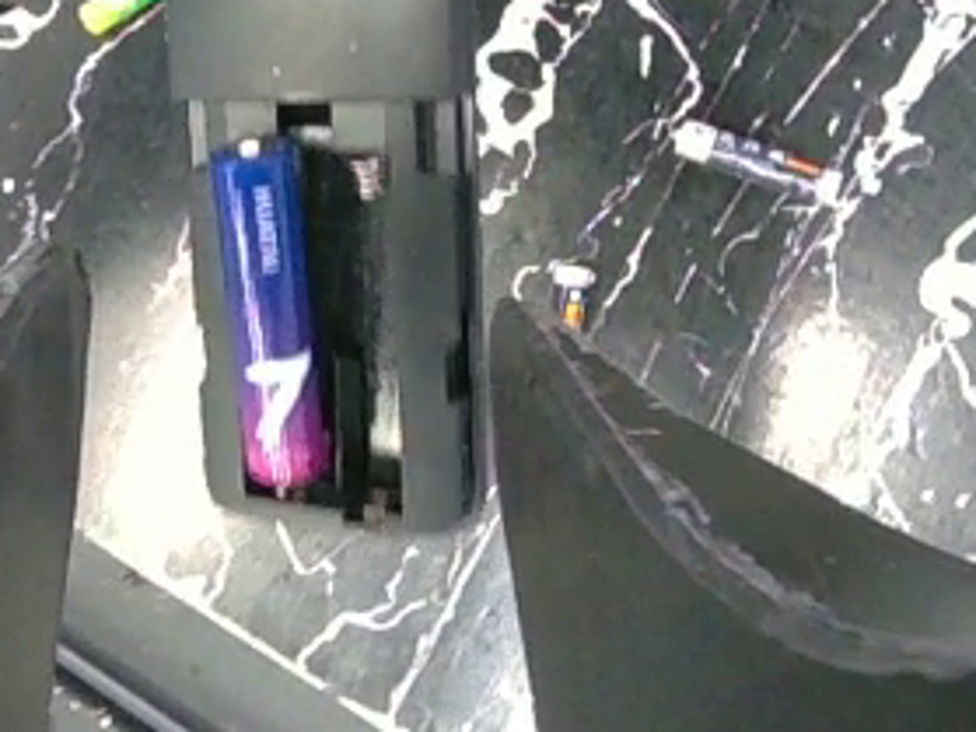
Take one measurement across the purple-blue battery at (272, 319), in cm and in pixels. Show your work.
Actual span: about 4.4 cm
Endpoints: (252, 140), (292, 488)
Span in the image = sqrt((292 - 252)^2 + (488 - 140)^2) = 350 px
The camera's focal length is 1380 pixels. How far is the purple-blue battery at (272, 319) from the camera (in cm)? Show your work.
Depth = focal length * actual span / span in the image = 1380 * 4.4 / 350 = 17.3 cm
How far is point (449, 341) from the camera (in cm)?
16.5
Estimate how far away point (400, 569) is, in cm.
38.5
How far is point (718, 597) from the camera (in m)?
0.072
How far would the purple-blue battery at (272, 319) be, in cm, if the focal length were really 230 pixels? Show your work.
Depth = focal length * actual span / span in the image = 230 * 4.4 / 350 = 2.9 cm
